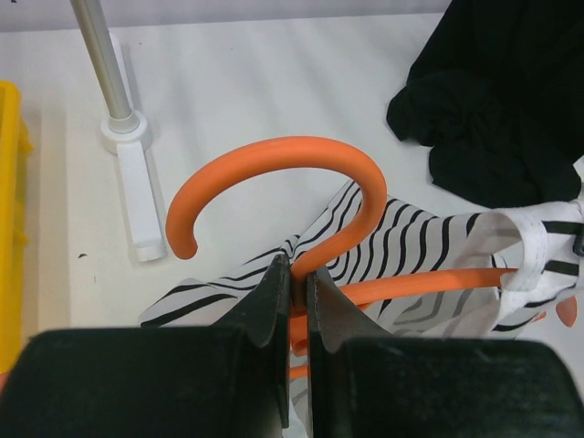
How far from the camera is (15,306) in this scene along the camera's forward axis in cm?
32.2

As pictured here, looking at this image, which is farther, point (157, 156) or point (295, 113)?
point (295, 113)

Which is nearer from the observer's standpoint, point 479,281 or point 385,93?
point 479,281

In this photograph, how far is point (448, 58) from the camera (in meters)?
0.555

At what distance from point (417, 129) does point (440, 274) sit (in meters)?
0.405

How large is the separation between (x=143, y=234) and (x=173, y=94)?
0.240 meters

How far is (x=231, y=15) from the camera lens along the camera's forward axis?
61.7 centimetres

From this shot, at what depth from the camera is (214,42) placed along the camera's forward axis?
0.584 m

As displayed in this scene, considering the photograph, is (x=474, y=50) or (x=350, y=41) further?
(x=350, y=41)

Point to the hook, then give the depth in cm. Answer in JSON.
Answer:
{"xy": [274, 164], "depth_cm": 8.0}

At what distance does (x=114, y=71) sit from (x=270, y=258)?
0.838 feet

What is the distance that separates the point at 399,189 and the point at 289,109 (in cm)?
19.9

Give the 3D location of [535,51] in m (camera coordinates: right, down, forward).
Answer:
(0.317, -0.223, 0.468)

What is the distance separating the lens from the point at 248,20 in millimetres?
630

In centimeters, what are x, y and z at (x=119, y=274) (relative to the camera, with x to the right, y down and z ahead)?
(-18.5, 5.7, 36.9)

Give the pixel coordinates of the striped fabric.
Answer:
[429,237]

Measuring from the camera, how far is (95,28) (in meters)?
0.325

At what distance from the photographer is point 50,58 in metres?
0.511

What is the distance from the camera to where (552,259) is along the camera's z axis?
0.461ft
